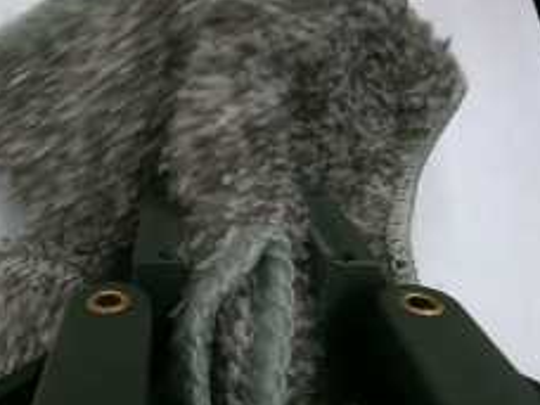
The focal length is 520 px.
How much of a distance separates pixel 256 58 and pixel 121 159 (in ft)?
0.101

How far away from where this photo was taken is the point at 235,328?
7.6cm

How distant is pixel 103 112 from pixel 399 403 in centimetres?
6.6

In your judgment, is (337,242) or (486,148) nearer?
(337,242)

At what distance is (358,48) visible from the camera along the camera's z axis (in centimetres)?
9.8

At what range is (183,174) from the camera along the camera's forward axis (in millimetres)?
88

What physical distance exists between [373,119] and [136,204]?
0.048 meters

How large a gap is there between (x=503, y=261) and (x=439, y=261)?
2.3 cm

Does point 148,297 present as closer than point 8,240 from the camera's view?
Yes

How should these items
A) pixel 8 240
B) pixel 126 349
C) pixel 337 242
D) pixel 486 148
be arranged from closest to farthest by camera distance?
pixel 126 349, pixel 337 242, pixel 8 240, pixel 486 148

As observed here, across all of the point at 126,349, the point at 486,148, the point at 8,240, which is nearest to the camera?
the point at 126,349

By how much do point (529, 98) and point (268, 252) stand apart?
179mm

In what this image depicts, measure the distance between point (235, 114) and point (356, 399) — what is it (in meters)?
0.049

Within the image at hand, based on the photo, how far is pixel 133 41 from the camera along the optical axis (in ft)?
0.294

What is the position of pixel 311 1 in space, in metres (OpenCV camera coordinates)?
(0.007, -0.036, 0.092)

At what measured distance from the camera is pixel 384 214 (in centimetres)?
10.3

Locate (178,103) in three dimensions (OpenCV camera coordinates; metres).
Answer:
(-0.016, -0.018, 0.089)

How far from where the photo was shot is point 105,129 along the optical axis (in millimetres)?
91

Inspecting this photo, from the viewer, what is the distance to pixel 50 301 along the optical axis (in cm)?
9.1

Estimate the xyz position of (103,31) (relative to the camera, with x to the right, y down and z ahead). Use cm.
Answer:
(-3.1, -3.2, 9.1)

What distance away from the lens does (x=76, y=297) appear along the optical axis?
0.070 m

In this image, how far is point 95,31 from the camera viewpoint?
0.298 feet
